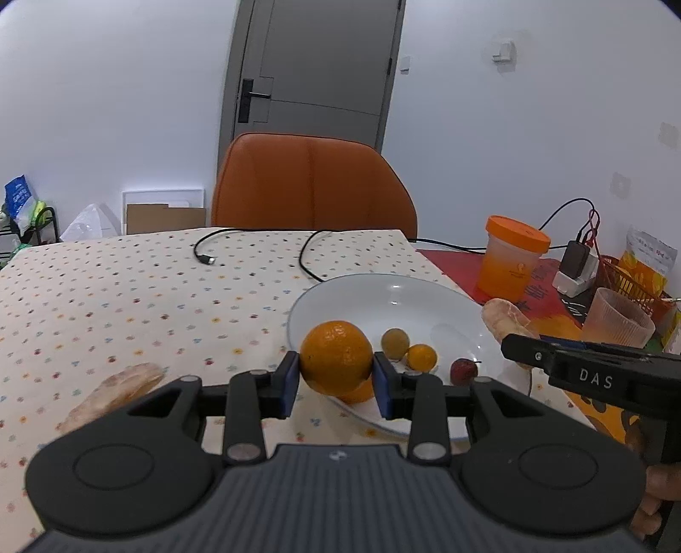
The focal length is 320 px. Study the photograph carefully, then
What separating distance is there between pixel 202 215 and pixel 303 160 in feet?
3.436

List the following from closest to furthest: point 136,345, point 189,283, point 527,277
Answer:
point 136,345, point 189,283, point 527,277

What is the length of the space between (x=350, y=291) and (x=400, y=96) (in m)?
1.538

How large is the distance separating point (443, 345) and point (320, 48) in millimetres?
1627

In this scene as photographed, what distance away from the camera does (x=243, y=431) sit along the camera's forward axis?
6.7 centimetres

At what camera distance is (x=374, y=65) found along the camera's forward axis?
55.75 inches

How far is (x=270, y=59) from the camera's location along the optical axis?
125.8cm

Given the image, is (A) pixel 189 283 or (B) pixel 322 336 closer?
(B) pixel 322 336

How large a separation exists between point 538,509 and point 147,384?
0.201m

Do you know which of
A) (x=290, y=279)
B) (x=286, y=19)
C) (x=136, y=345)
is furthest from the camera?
(x=286, y=19)

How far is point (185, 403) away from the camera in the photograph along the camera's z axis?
0.253 feet

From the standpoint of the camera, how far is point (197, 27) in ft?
3.458

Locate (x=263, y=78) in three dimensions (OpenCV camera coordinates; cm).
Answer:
(-36.3, -101.2, 130.0)

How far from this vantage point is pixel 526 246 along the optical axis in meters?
0.361

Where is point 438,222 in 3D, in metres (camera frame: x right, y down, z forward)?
(0.422, -0.252, 1.261)

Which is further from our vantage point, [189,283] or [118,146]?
[118,146]

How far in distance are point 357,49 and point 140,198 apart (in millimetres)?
1382

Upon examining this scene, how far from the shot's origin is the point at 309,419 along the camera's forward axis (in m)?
0.201

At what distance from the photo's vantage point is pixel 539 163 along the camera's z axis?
29.38 inches

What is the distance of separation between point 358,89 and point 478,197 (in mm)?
937

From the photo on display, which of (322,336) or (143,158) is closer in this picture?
(322,336)

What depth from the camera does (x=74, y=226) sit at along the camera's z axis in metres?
1.123

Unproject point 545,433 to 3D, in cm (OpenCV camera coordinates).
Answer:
(4.9, 3.6, 5.7)
